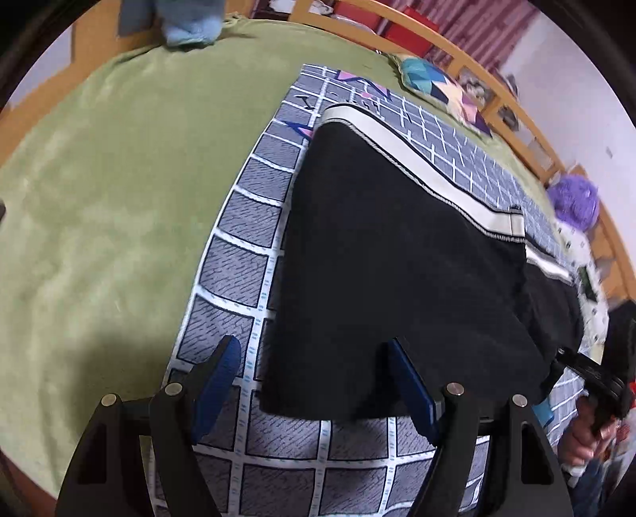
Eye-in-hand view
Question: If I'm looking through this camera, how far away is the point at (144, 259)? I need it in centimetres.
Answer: The distance from the camera to the point at (144, 259) is 11.5 centimetres.

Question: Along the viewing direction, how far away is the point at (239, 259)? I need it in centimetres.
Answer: From the lens, the point at (239, 259) is about 13.4 centimetres away.

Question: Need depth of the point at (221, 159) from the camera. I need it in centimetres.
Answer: In this image, the depth of the point at (221, 159) is roughly 16.5 centimetres.

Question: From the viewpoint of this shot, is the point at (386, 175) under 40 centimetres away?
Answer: Yes

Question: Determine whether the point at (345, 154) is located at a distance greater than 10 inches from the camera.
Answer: No

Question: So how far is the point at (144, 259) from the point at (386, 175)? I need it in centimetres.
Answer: The vector from the point at (144, 259) to the point at (386, 175) has a length of 18.4 centimetres.

